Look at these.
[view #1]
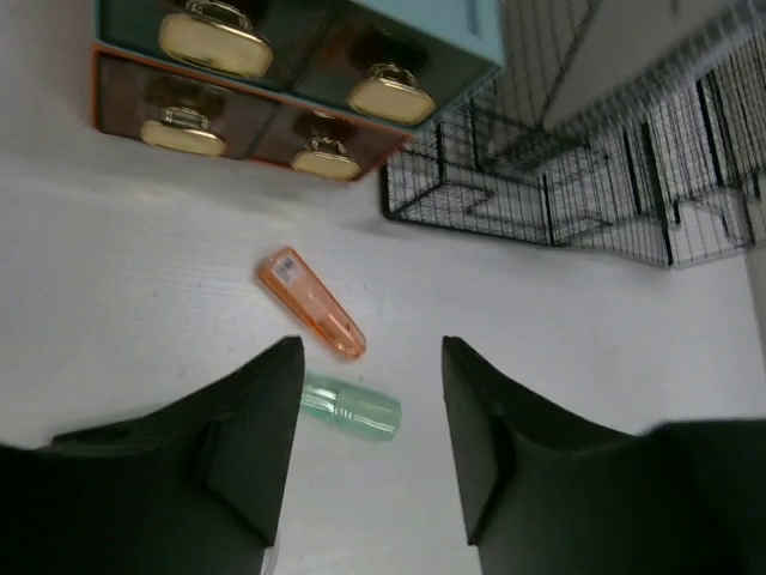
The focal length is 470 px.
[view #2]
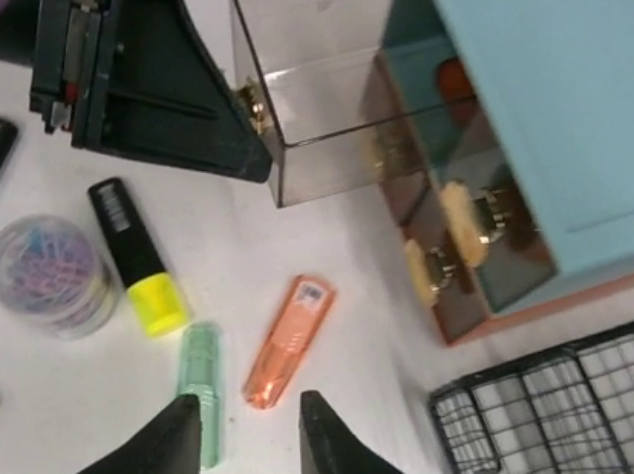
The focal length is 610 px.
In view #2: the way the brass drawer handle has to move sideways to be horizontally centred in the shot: left.
